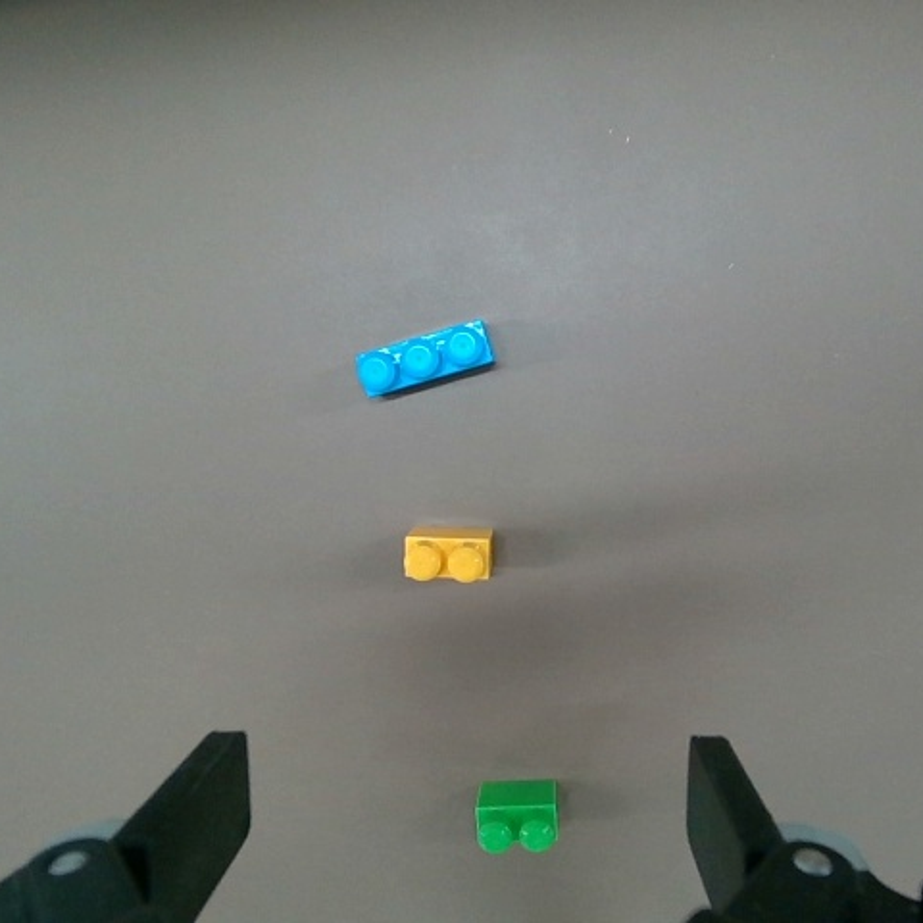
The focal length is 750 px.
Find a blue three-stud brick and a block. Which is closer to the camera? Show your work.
Blue three-stud brick: at (456, 350), depth ≈ 52.2 cm
Block: at (520, 812), depth ≈ 57.5 cm
Compare the depths: 52.2 < 57.5
Closer: blue three-stud brick
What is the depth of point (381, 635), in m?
0.597
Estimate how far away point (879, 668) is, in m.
0.591
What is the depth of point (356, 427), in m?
0.575
